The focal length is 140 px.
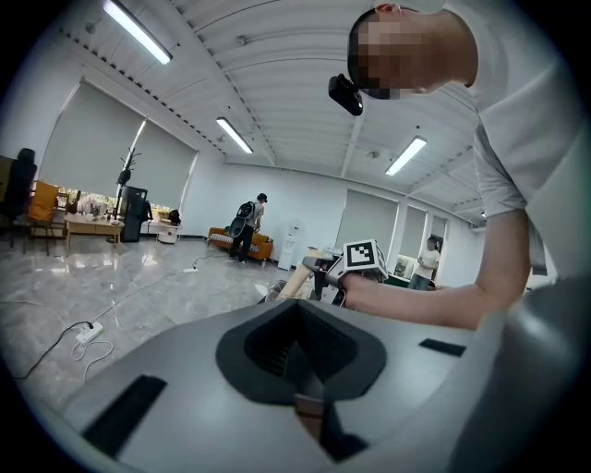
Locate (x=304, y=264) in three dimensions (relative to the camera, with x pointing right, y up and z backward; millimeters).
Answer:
(22, -78, -357)

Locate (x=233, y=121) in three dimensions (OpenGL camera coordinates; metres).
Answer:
(-1.308, 2.370, -2.297)

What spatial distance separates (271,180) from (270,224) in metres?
1.291

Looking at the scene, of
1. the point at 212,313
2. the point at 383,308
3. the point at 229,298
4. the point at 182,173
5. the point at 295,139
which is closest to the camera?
the point at 383,308

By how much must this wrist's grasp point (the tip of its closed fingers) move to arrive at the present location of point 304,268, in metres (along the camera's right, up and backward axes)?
(0.014, -0.035, -0.248)

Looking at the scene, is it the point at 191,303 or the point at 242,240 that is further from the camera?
the point at 242,240

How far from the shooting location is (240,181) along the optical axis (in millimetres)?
4064

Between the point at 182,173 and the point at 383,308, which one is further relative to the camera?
the point at 182,173

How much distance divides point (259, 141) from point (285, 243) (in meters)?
2.429

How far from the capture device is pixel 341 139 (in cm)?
228.6

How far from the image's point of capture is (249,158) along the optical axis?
3.928 meters

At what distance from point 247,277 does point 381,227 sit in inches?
137.99

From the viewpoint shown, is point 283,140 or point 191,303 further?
point 283,140

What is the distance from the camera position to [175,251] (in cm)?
236.2

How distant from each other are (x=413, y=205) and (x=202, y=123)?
589.4 cm

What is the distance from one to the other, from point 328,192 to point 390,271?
2754mm

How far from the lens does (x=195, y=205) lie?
3.686 metres

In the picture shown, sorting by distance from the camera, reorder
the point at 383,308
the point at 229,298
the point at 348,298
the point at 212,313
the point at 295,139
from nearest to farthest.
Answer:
the point at 383,308
the point at 348,298
the point at 212,313
the point at 229,298
the point at 295,139

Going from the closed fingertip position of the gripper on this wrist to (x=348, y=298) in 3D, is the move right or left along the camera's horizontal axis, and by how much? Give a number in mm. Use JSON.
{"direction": "right", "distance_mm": 92}

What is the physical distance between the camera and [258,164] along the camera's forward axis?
393.5 cm

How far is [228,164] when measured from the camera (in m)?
4.161

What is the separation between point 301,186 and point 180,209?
3.514 meters

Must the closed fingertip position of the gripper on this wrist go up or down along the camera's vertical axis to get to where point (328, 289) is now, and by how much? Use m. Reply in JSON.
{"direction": "down", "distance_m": 0.062}

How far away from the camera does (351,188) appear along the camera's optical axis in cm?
354.9

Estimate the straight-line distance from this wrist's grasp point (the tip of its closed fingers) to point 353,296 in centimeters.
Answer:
17.3

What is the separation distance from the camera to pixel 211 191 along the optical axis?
4.094 m

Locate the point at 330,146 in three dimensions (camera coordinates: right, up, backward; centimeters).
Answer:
(71.7, 185.2, -259.7)
